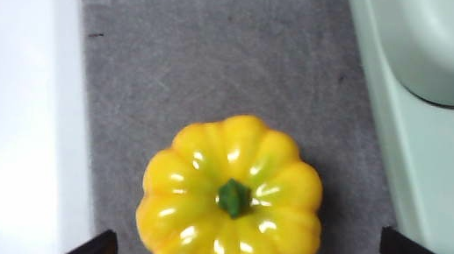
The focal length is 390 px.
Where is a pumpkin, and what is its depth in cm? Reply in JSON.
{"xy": [230, 209], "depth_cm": 15.3}
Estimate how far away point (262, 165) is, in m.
0.16
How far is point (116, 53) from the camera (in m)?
0.23
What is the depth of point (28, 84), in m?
0.23
